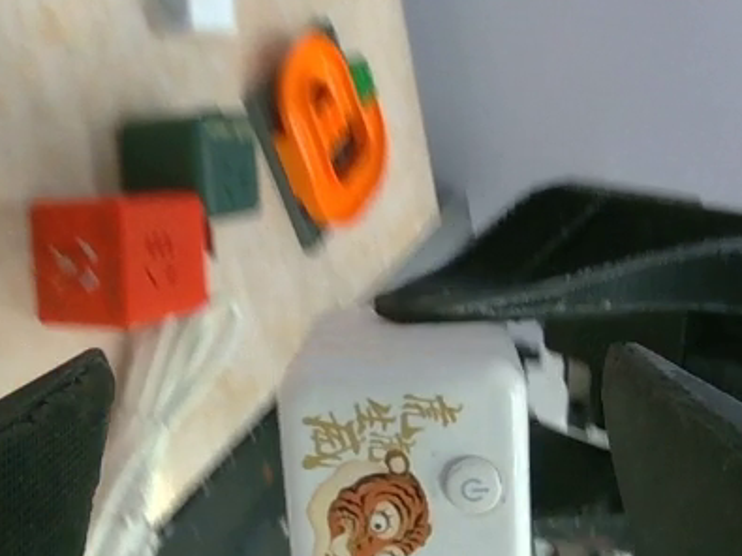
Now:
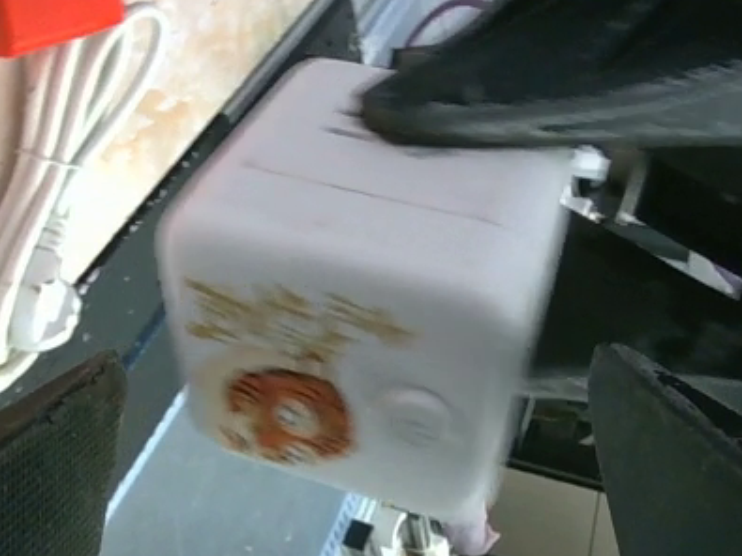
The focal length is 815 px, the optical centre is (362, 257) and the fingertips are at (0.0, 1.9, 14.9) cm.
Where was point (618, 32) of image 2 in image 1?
[537, 261]
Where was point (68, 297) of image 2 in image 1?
[149, 536]
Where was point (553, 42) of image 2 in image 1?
[498, 269]
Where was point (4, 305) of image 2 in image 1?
[96, 536]
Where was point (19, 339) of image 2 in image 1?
out of view
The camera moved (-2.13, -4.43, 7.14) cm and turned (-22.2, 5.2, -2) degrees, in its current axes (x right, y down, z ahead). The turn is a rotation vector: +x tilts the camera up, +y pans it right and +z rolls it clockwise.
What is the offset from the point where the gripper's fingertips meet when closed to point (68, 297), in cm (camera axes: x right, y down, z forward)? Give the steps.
Match in image 1: (149, 536)
Lens distortion: small
Corrected for the turn = (149, 536) rotated by (22.2, -5.2, 2) degrees = (76, 204)
Parallax in y = 204 − 297 = -93 px
Pixels from centre = 204 − 257 = -53 px
Depth = (focal length × move down − pixels from centre × move ahead) / parallax = (815 × (-4.43) − (-53) × 7.14) / (-93) = (-3610.45 − (-378.42)) / (-93) = -3232.03 / (-93) = 34.8 cm
Right of the camera = (x − centre x) × depth / focal length = (68 − 362) × 34.8 / 815 = -12.6 cm
Down from the camera = (y − centre y) × depth / focal length = (297 − 257) × 34.8 / 815 = 1.7 cm
Offset = (right, down, depth) − fingertips = (-12.6, 1.7, 34.8) − (0.0, 1.9, 14.9) = (-12.6, -0.2, 19.9) cm
Between the fingers? no
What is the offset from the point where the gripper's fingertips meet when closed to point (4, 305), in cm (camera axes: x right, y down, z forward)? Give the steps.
Match in image 1: (96, 536)
Lens distortion: small
Corrected for the turn = (96, 536) rotated by (22.2, -5.2, 2) degrees = (23, 203)
Parallax in y = 203 − 305 = -102 px
Pixels from centre = 203 − 257 = -54 px
Depth = (focal length × move down − pixels from centre × move ahead) / parallax = (815 × (-4.43) − (-54) × 7.14) / (-102) = (-3610.45 − (-385.56)) / (-102) = -3224.89 / (-102) = 31.6 cm
Right of the camera = (x − centre x) × depth / focal length = (4 − 362) × 31.6 / 815 = -13.9 cm
Down from the camera = (y − centre y) × depth / focal length = (305 − 257) × 31.6 / 815 = 1.9 cm
Offset = (right, down, depth) − fingertips = (-13.9, 1.9, 31.6) − (0.0, 1.9, 14.9) = (-13.9, 0.0, 16.7) cm
Between the fingers? no
